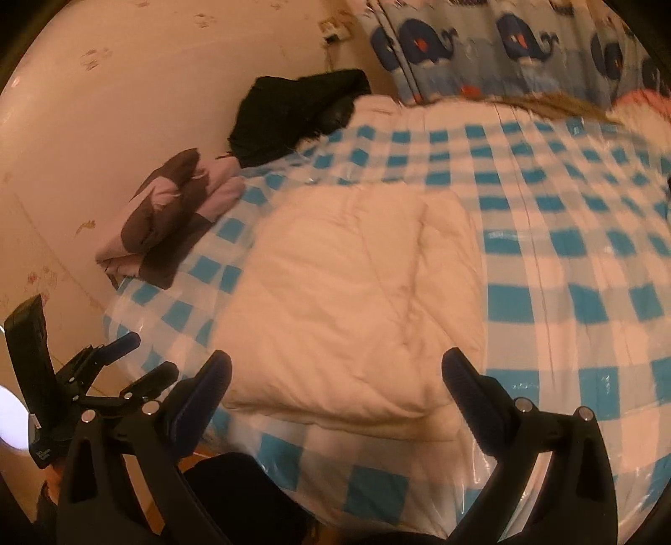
distance from camera to point x=492, y=245 (meters) = 0.323
depth gap point x=201, y=213 vs point x=132, y=336 (meters) = 0.279
true distance point x=313, y=414 to point x=201, y=213 (meters) = 0.466
point x=398, y=171 depth value (meters) = 0.584
point x=501, y=142 camera distance (meters) = 0.495
point x=313, y=414 camera depth (meters) = 0.229
point x=189, y=400 observed depth (meters) = 0.073
